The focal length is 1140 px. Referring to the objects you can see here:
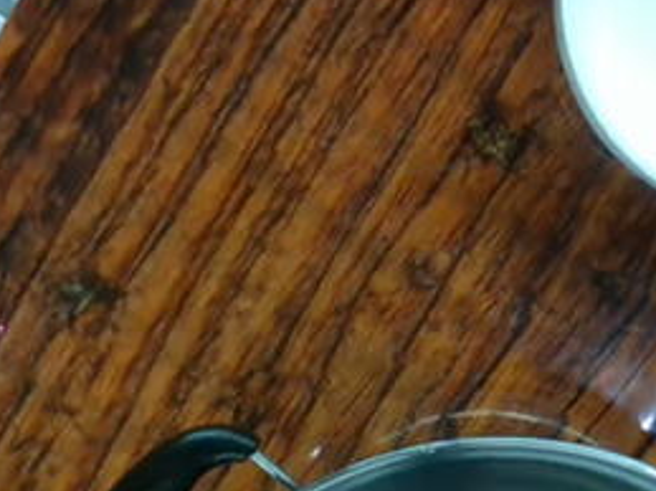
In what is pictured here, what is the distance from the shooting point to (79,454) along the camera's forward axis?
0.484 meters

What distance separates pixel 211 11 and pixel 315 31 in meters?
0.041

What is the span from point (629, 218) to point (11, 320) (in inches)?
9.98

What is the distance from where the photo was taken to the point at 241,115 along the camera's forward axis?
0.472m

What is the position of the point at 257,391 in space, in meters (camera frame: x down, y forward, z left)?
(0.060, 0.478, 0.029)

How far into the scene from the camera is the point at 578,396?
18.56 inches

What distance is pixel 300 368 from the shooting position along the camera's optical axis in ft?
1.565

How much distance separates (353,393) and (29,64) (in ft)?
0.591

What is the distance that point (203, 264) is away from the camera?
477 millimetres

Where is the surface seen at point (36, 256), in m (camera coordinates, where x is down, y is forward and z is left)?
(0.005, 0.480, 0.114)

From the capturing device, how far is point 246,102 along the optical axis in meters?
0.472

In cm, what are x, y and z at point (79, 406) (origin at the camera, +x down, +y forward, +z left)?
(6.6, 48.3, 10.0)

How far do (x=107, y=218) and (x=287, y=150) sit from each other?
0.076 metres

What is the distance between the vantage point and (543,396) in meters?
0.472

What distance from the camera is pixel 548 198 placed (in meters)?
0.468

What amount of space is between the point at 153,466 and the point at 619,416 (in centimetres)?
19.6

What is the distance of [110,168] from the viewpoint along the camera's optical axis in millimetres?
477

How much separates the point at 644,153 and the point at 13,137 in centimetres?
24.7
